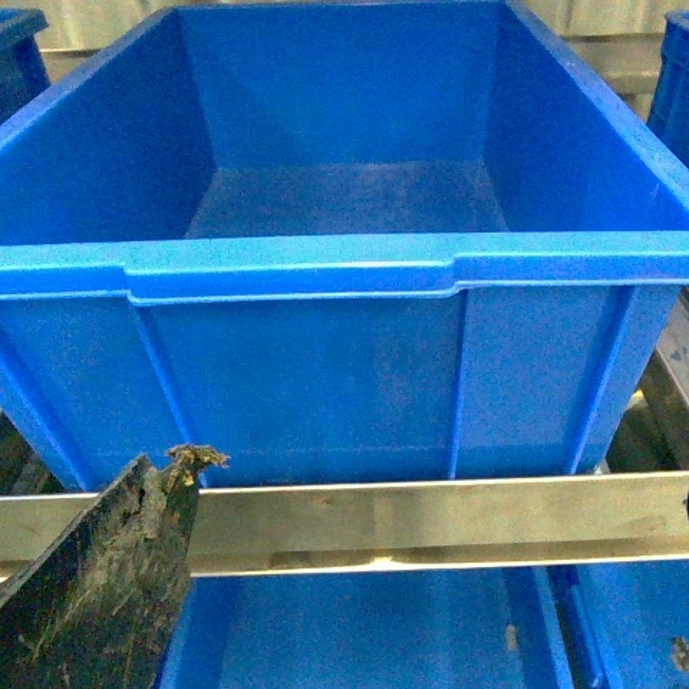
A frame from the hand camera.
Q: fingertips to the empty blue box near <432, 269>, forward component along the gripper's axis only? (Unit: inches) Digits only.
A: 4.6
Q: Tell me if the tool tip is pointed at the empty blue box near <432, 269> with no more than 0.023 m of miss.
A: yes
